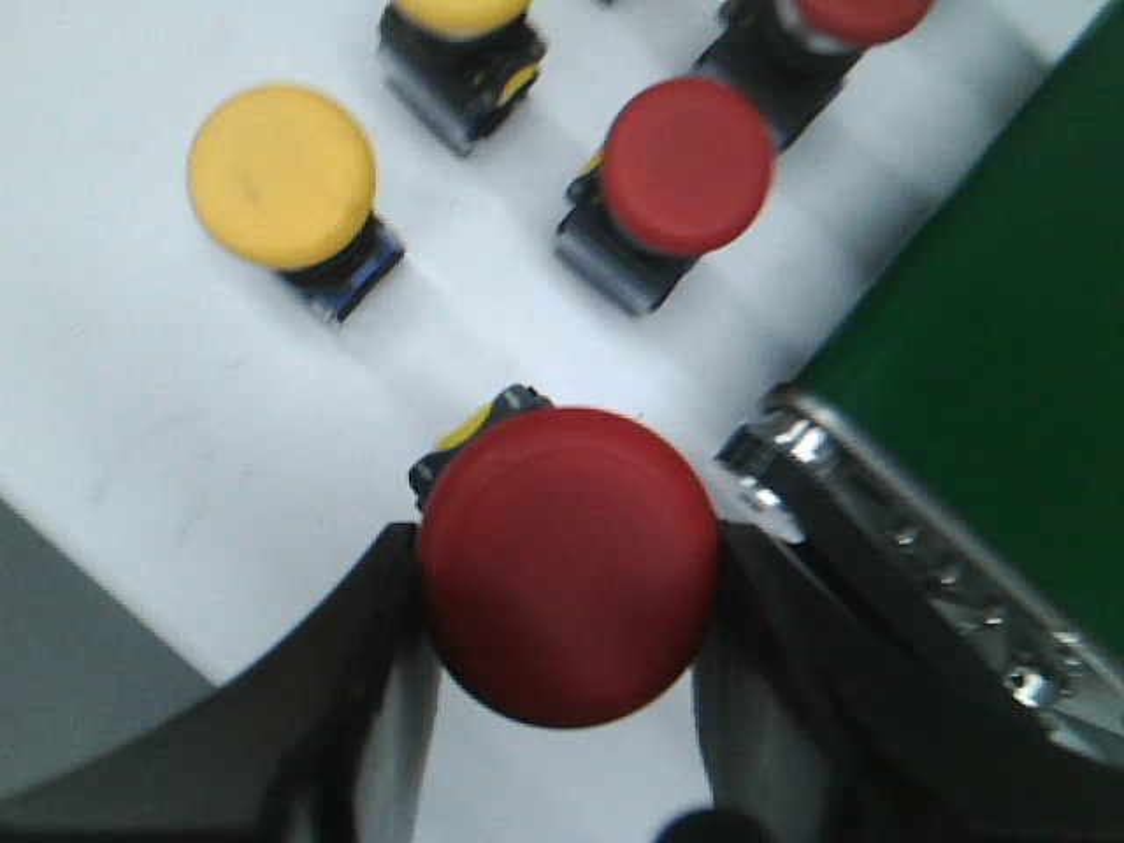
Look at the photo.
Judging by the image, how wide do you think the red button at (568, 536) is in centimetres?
3.5 cm

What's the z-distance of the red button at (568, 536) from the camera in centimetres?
10.2 cm

